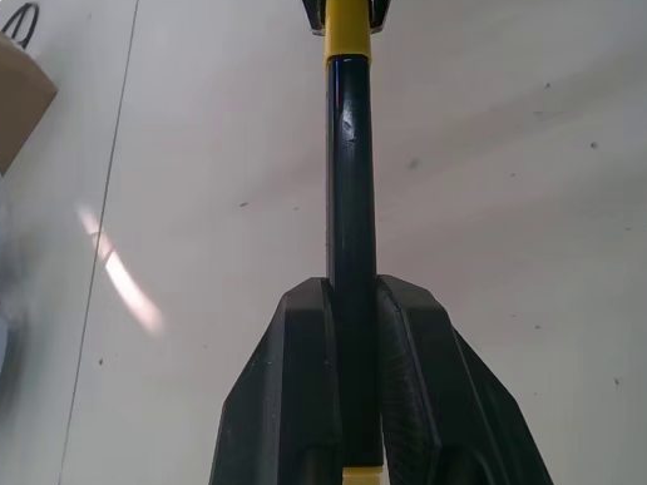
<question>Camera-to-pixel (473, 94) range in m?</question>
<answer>0.176</answer>
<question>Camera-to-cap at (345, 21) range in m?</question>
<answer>0.108</answer>
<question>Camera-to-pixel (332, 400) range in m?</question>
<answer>0.064</answer>
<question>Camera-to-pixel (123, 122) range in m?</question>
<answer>0.344</answer>
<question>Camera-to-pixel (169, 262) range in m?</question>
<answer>0.251</answer>
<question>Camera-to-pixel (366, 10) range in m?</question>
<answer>0.111</answer>
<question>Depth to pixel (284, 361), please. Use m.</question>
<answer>0.069</answer>
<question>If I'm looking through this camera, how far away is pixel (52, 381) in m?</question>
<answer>0.279</answer>
